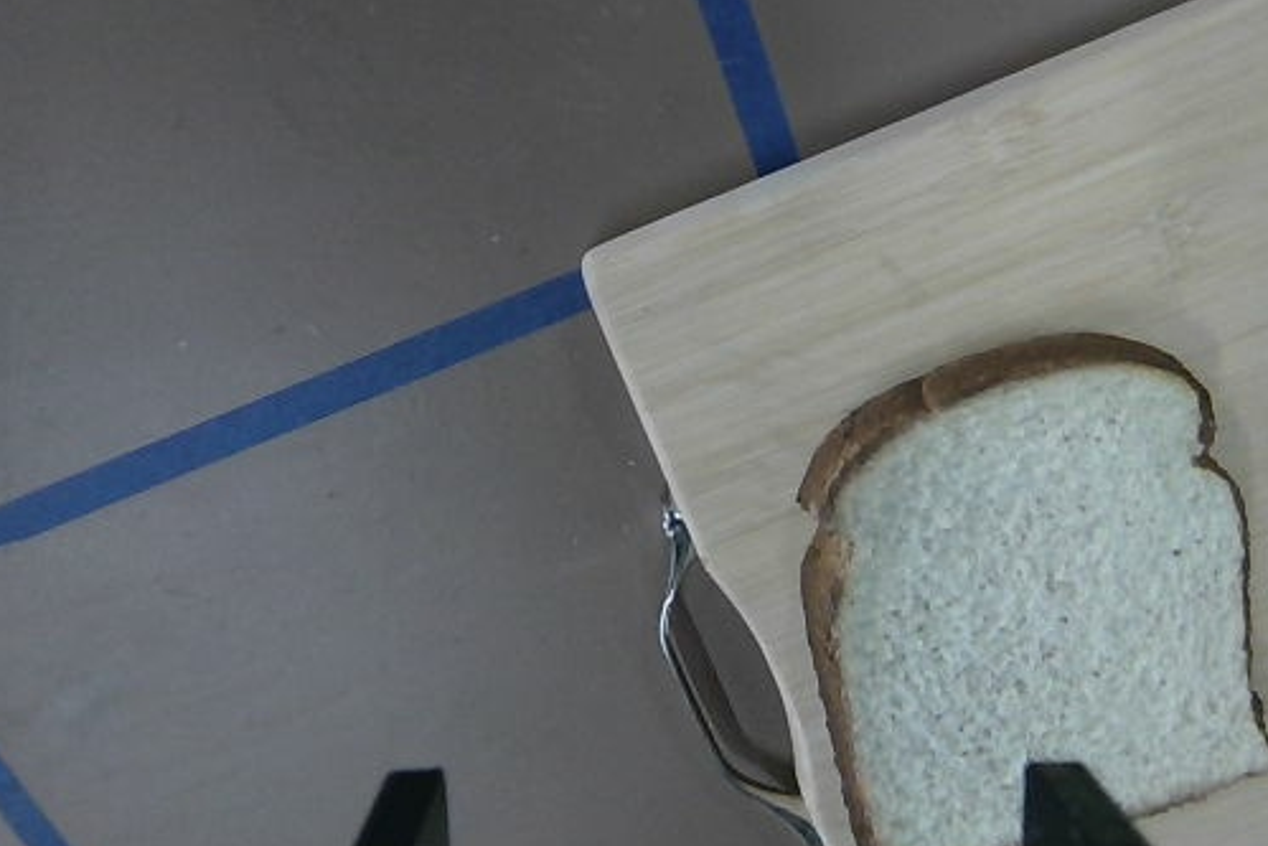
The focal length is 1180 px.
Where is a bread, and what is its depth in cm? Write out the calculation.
Position in the image: (1025, 570)
Opposite edges: (812, 647), (1245, 546)
Apparent size = √((1245 - 812)² + (647 - 546)²) = 445 px
Real size ≈ 10.3 cm
Depth = focal length × real size / apparent size = 1180 × 10.3 / 445 = 27.3 cm
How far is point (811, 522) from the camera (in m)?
0.277
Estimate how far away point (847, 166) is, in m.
0.247
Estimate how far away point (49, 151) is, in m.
0.242
